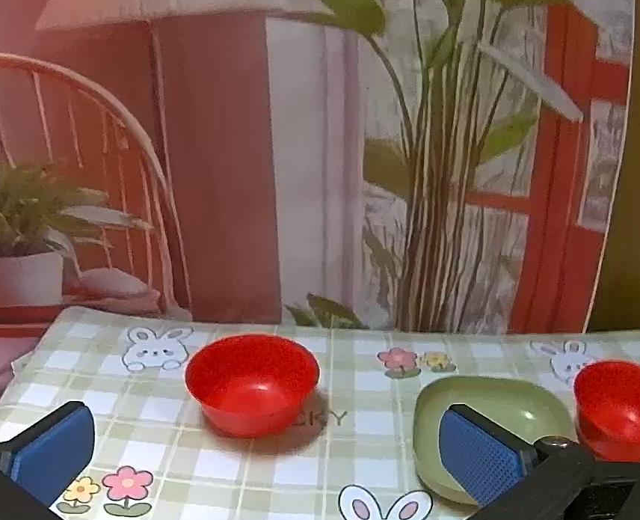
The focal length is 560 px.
Query: camera to point <208, 390> longer than camera to point <200, 518>?
Result: yep
Query: Compute the depth of point <125, 125> in camera coordinates. No need to be exact.
Result: 20 inches
Query: depth from camera for point <541, 188>
No need to be exact.
Result: 22 inches
Query: Compute the depth of point <240, 105> in camera coordinates. No need to be exact.
Result: 20 inches
